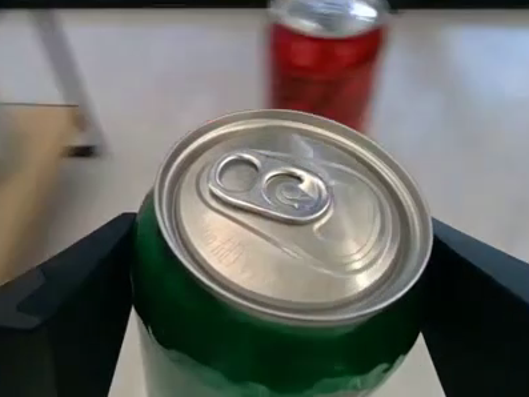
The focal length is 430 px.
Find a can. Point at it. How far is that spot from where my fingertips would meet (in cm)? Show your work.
Where the fingertips would meet: pixel (250, 236), depth ≈ 11.0 cm
Can: pixel (281, 252), depth ≈ 7.9 cm
Forward = object depth - fingertip depth = 7.9 - 11.0 = -3.1 cm
Right of the fingertips ≈ 0.3 cm
Down from the fingertips ≈ -0.2 cm
Distance = sqrt(forward^2 + right^2 + down^2) = sqrt((-3.1)^2 + 0.3^2 + (-0.2)^2) = 3.1 cm
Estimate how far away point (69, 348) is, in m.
0.072
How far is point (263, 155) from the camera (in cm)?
9.3
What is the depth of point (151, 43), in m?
0.434
